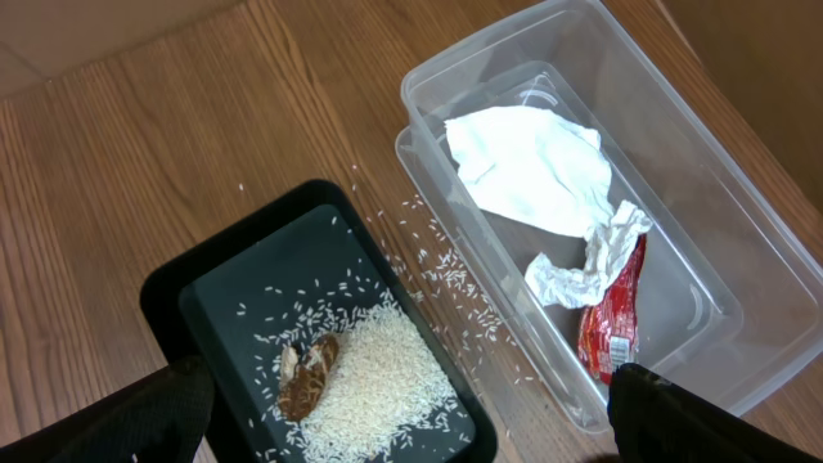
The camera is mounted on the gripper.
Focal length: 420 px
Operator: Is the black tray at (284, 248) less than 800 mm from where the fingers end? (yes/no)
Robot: Yes.
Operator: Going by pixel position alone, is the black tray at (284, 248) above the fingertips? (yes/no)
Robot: Yes.
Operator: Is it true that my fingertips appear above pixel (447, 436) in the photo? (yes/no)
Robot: Yes.
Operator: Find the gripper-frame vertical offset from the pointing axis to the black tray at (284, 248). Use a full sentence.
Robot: The up/down move of the end effector in its own frame that lines it up with the black tray at (284, 248) is 110 mm down.
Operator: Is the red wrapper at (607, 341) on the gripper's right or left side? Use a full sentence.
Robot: With respect to the fingers, the red wrapper at (607, 341) is located on the right.
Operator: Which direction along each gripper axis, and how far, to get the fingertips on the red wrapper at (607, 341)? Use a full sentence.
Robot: The TCP reaches the red wrapper at (607, 341) after a tool-frame translation of 167 mm right, 169 mm down and 210 mm forward.
